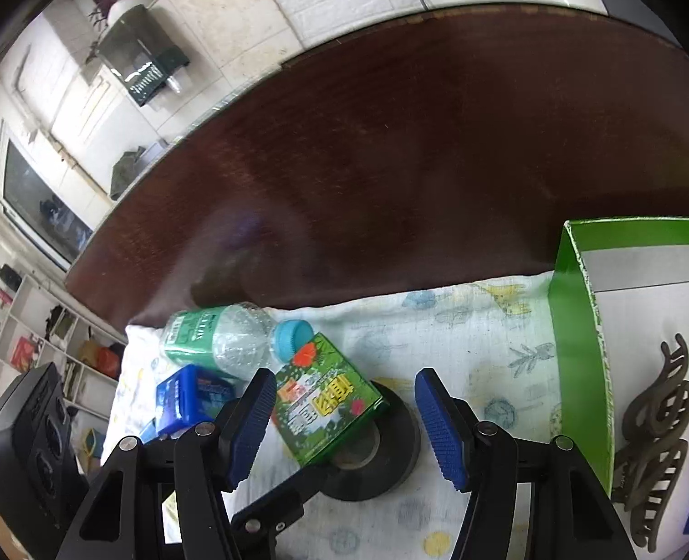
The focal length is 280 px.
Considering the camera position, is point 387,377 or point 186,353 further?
point 186,353

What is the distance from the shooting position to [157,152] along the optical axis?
0.604 m

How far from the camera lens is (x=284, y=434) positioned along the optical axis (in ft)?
0.443

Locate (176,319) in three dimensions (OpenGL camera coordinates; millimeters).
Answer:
(-152, -33, -219)

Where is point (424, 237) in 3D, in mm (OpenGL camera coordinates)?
(41, 22, -140)

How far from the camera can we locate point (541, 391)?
0.120 metres

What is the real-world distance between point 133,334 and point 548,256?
1.561 ft

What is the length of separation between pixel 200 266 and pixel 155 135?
69.2cm

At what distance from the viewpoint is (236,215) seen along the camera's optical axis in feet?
0.472

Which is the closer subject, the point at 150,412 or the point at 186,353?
the point at 186,353

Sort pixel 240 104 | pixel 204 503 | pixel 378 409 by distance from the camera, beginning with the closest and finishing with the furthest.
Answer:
pixel 204 503
pixel 240 104
pixel 378 409

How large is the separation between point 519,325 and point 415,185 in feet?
0.355

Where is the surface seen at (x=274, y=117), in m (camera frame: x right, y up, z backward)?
(-0.028, 0.067, -0.098)

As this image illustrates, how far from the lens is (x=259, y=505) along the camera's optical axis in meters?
0.086

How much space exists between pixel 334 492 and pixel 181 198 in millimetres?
186

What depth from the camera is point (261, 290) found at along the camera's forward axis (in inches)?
7.81

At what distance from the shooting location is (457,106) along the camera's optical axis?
0.276 feet

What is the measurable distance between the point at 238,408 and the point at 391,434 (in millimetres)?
85

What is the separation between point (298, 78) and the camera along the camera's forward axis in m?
0.084

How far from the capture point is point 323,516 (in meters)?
0.127

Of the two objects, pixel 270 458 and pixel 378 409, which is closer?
pixel 378 409

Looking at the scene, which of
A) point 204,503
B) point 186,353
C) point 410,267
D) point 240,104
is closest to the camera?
point 204,503

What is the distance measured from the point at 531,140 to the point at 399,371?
0.147 metres
